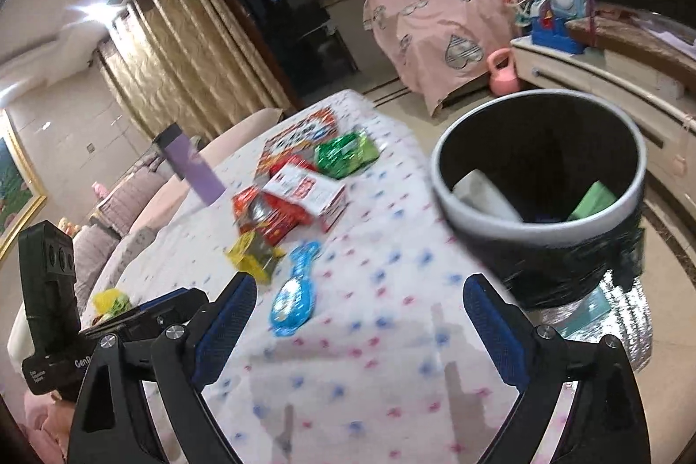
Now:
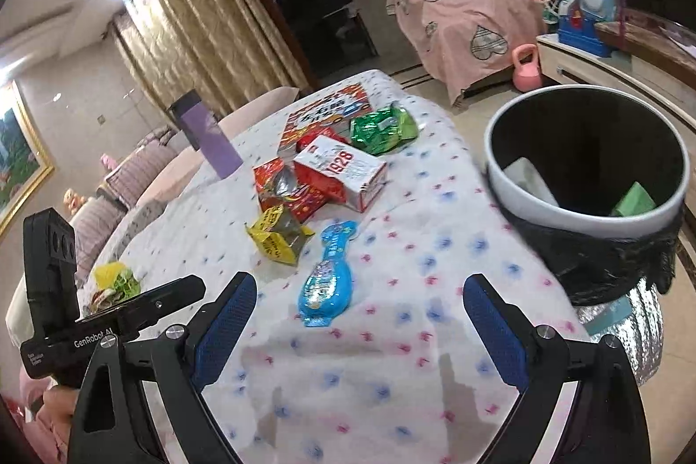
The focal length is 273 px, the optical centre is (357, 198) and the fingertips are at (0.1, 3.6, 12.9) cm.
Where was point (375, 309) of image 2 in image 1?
[332, 320]
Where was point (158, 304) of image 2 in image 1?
[159, 320]
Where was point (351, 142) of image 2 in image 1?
[316, 167]
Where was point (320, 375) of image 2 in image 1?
[288, 378]
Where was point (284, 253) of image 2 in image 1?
[258, 273]
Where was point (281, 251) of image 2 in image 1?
[255, 272]
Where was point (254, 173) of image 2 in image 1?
[233, 201]
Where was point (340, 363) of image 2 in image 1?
[303, 367]
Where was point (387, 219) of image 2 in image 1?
[346, 238]
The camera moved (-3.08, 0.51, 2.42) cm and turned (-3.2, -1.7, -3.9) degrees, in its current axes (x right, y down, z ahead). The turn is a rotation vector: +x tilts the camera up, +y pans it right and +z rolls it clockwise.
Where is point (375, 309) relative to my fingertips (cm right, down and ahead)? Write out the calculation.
Match in image 1: (332, 320)
Lens distortion: too large to triangulate
Estimated depth ≈ 17.6 cm
Right of the camera ≈ 1.2 cm
Down from the camera ≈ 7.6 cm
Offset = (right, down, depth) − fingertips = (1.2, 7.6, 17.6) − (0.1, 3.6, 12.9) = (1.1, 4.0, 4.7) cm
Between the fingers? no
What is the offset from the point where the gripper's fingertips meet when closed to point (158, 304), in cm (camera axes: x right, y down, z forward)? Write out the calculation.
Match in image 1: (159, 320)
Lens distortion: too large to triangulate
Estimated depth ≈ 13.1 cm
Right of the camera ≈ -12.9 cm
Down from the camera ≈ 6.8 cm
Offset = (right, down, depth) − fingertips = (-12.9, 6.8, 13.1) − (0.1, 3.6, 12.9) = (-13.0, 3.2, 0.2) cm
Between the fingers? no
